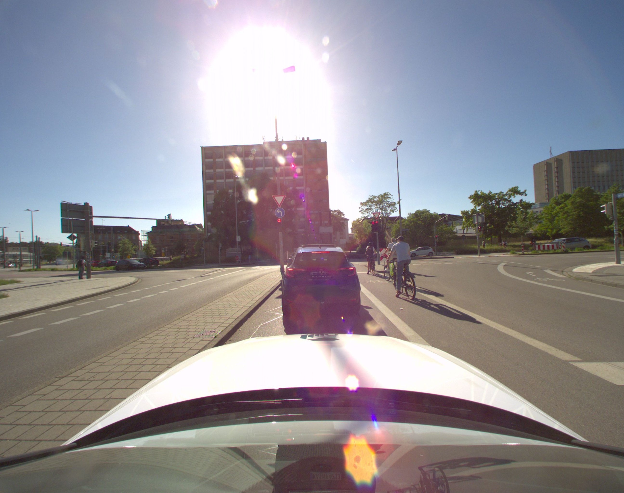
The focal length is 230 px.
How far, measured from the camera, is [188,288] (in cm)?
983

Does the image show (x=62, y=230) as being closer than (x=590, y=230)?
Yes

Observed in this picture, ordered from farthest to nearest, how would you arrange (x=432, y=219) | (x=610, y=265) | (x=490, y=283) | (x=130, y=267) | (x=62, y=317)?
(x=432, y=219)
(x=130, y=267)
(x=610, y=265)
(x=490, y=283)
(x=62, y=317)

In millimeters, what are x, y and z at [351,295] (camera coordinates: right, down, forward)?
(733, 1031, 4885)

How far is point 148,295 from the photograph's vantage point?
8695mm

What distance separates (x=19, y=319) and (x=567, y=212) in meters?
73.3

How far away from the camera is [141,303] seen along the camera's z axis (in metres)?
7.35

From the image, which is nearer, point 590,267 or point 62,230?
point 590,267

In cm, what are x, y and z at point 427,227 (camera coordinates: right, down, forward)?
(1950, -304, 4104)

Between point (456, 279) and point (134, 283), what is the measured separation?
1716cm

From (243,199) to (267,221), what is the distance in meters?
8.08

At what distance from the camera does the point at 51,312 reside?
6.73 meters

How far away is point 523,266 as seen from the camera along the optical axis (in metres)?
13.1

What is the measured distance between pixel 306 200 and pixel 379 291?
74219 mm

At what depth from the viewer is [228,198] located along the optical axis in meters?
50.9

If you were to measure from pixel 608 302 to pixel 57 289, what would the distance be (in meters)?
22.1

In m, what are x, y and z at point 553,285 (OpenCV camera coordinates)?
(8.21, 1.39, 8.09)

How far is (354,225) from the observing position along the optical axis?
78.1m

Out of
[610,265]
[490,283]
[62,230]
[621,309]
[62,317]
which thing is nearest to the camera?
[621,309]

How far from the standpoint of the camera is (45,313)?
264 inches

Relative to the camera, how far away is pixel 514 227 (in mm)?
37142

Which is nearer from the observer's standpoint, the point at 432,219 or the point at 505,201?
the point at 432,219

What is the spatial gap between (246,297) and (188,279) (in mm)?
8895
